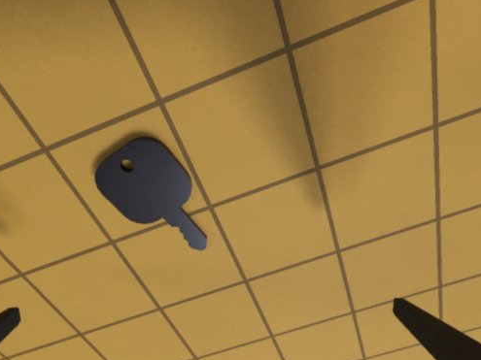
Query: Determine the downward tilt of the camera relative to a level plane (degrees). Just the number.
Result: 63
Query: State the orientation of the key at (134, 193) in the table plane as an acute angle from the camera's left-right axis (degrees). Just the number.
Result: 58
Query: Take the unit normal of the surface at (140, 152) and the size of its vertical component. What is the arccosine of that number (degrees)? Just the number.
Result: 0
